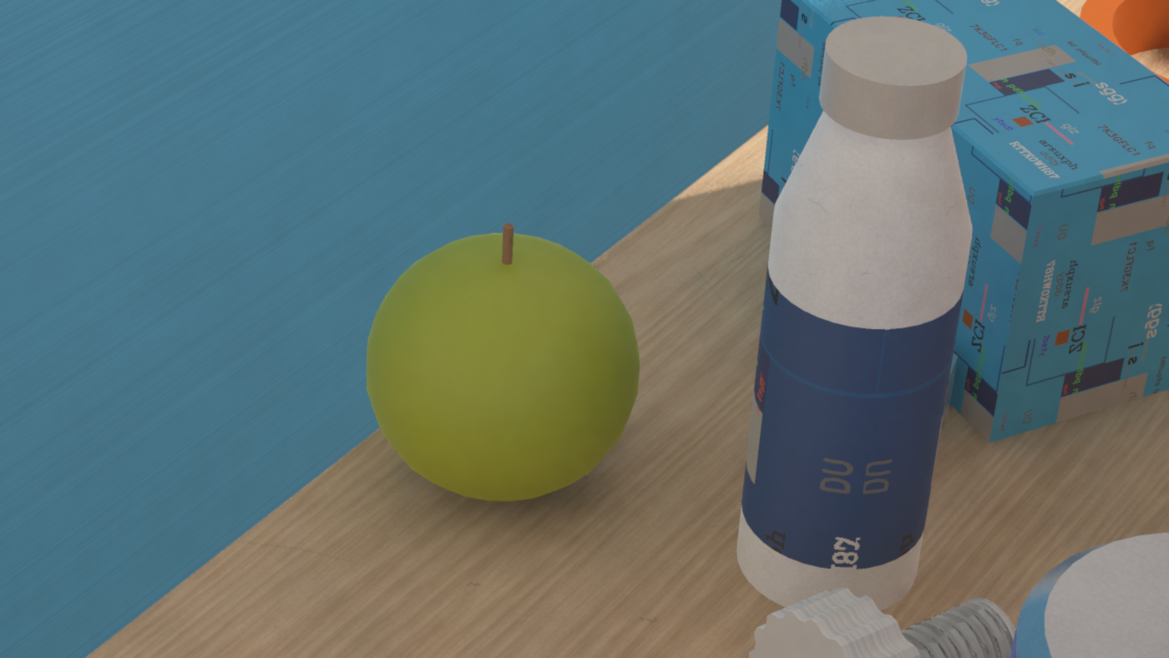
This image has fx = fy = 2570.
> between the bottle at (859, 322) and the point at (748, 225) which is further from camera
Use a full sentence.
Of the bottle at (859, 322) and the point at (748, 225), the camera is farther from the point at (748, 225).
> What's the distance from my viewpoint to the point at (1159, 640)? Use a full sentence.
The z-distance from the camera to the point at (1159, 640) is 0.421 metres.
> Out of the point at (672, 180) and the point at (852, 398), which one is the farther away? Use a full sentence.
Out of the point at (672, 180) and the point at (852, 398), the one further from the camera is the point at (672, 180).
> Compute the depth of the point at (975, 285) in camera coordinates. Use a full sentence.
The distance between the lens and the point at (975, 285) is 0.652 metres.
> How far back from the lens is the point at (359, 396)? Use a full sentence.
Seen from the camera, the point at (359, 396) lies at a depth of 1.301 metres.
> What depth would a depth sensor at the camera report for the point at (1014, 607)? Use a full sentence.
The point at (1014, 607) lies at roughly 0.613 metres from the camera.
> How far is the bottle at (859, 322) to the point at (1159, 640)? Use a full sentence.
The distance separating the bottle at (859, 322) and the point at (1159, 640) is roughly 0.150 metres.
